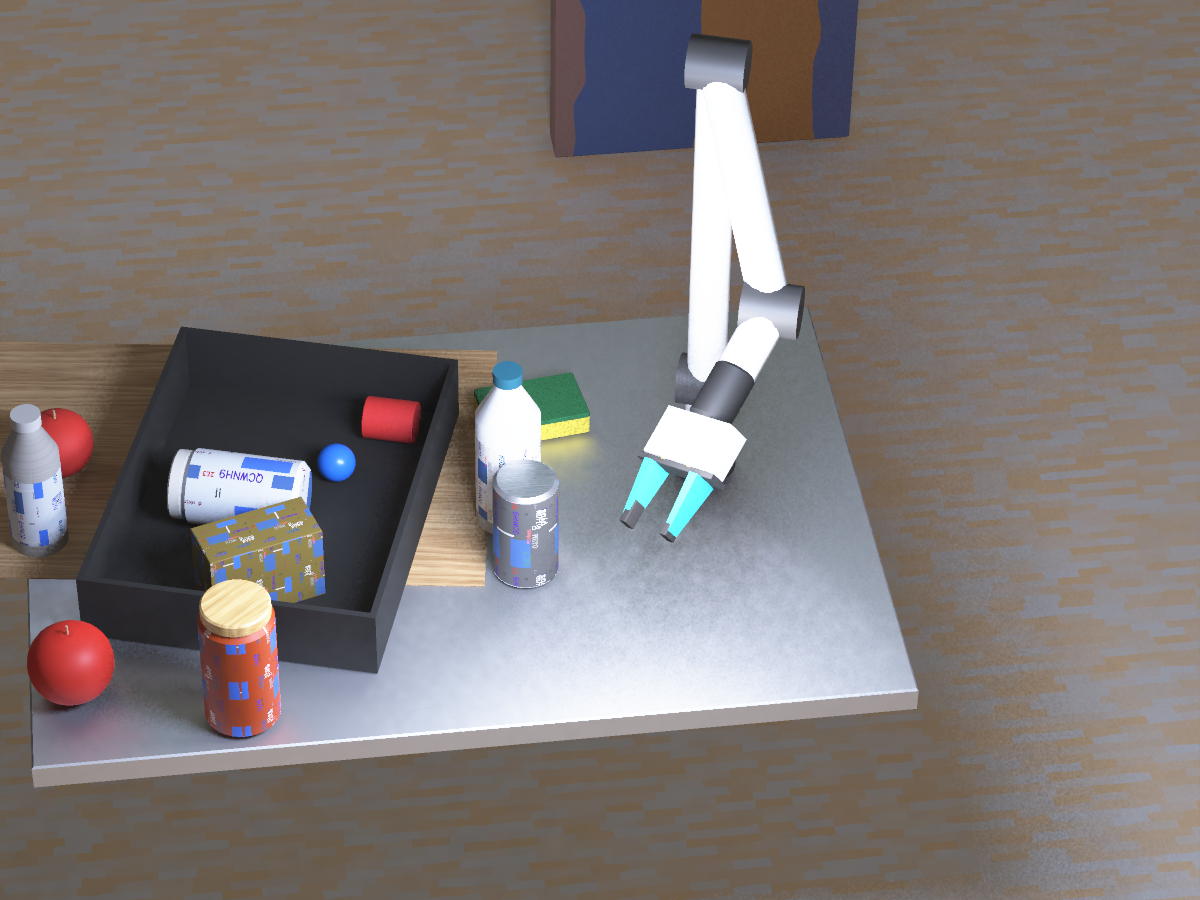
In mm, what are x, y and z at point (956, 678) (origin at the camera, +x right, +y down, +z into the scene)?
(440, 282, 4444)

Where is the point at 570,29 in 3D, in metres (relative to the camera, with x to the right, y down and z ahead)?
(-0.042, -0.596, 5.100)

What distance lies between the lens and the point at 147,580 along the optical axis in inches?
142.85

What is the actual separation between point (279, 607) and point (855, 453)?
1426 millimetres

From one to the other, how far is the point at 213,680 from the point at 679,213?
74.00 inches

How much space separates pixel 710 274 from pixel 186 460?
0.566 meters

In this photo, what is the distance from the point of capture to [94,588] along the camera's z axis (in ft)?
11.571

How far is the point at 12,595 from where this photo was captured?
14.880 feet

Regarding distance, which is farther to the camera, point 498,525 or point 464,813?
point 464,813

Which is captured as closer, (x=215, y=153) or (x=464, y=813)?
(x=464, y=813)

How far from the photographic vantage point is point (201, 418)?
3819 mm

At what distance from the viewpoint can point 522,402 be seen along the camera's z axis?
359.9 cm

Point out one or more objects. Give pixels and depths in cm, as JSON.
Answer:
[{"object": "bottle", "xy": [503, 433], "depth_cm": 359.9}, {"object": "cylinder", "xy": [391, 419], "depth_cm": 376.4}]

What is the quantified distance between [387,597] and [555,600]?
0.601 ft

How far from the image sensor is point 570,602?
11.870 feet

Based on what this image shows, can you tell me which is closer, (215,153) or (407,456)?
(407,456)

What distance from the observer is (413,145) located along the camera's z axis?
5268mm

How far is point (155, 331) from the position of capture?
4.936 metres
